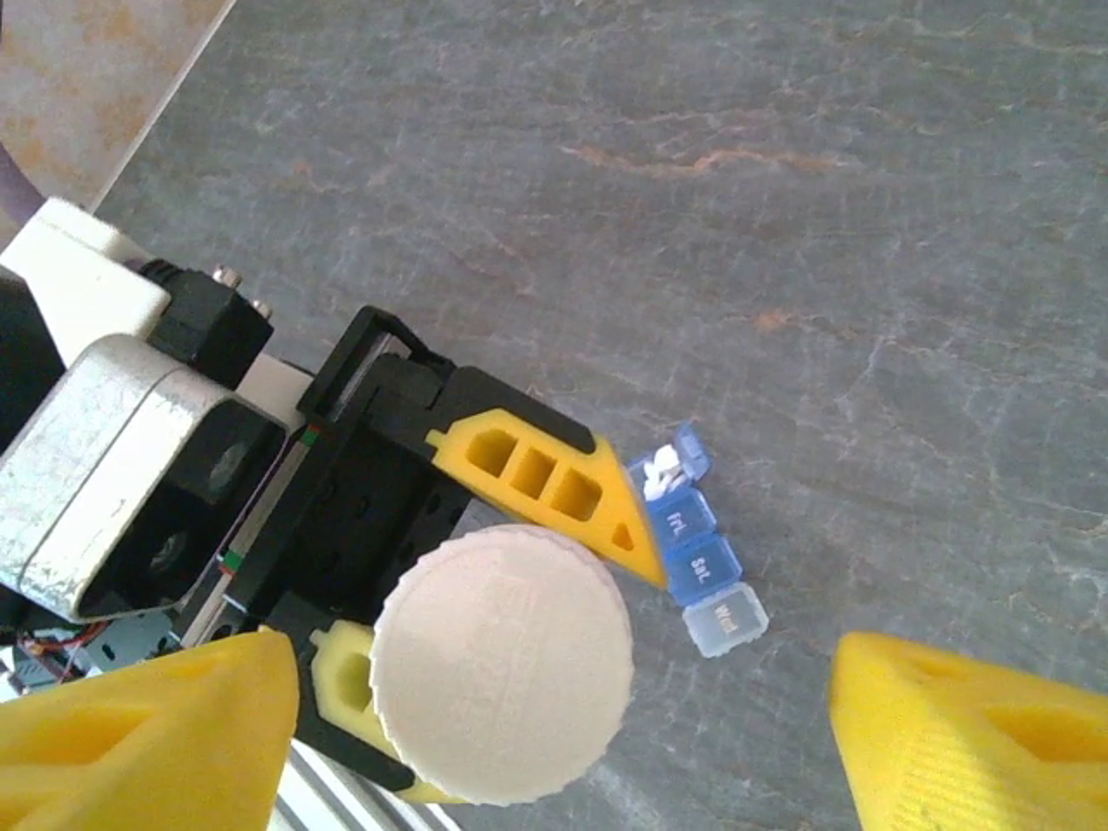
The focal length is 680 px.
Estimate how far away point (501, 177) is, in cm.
47.4
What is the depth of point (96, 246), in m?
0.120
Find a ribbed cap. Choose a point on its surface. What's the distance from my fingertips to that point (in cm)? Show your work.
Where the fingertips would meet: at (563, 664), depth ≈ 9.3 cm
Ribbed cap: at (502, 667), depth ≈ 10.2 cm
Forward = object depth - fingertip depth = 10.2 - 9.3 = 0.9 cm
Right of the fingertips ≈ -0.9 cm
Down from the fingertips ≈ 0.4 cm
Straight-line distance = √(forward² + right² + down²) = √(0.9² + (-0.9)² + 0.4²) = 1.3 cm
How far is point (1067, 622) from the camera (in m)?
0.333
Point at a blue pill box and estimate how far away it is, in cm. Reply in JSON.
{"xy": [700, 546], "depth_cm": 37.0}
